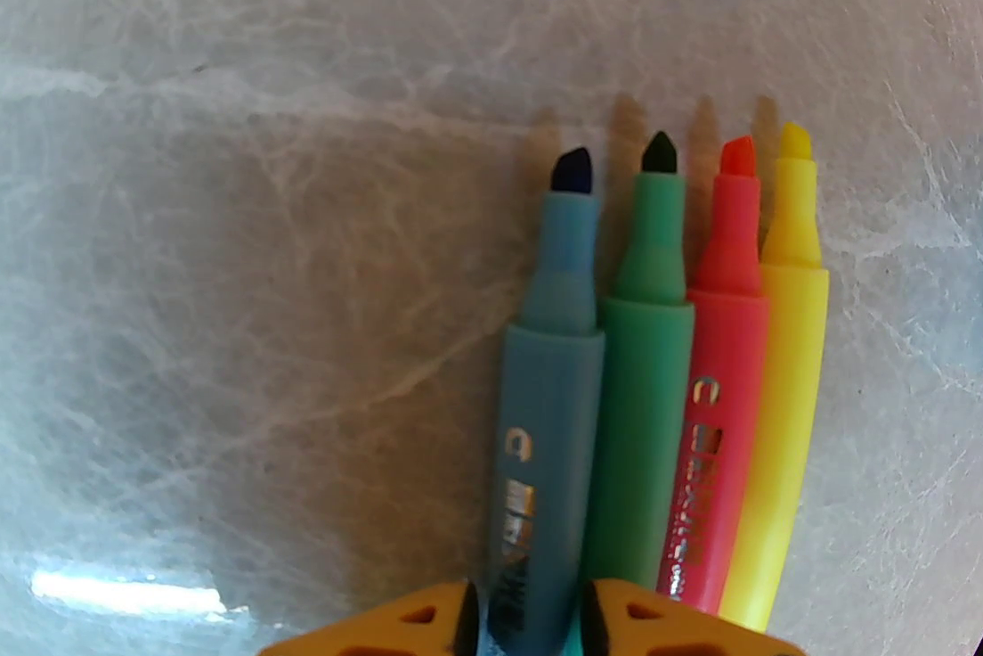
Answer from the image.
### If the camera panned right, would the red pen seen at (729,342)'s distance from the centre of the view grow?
no

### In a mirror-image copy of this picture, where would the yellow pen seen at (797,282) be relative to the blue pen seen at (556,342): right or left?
left

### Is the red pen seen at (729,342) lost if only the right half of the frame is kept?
no

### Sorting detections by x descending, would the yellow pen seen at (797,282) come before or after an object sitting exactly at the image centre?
before

